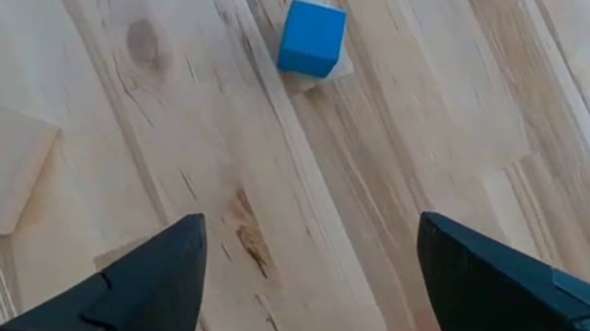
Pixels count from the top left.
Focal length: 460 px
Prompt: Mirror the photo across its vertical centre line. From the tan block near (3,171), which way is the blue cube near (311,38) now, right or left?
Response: left

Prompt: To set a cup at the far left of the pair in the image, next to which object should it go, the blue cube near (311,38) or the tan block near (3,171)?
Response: the tan block

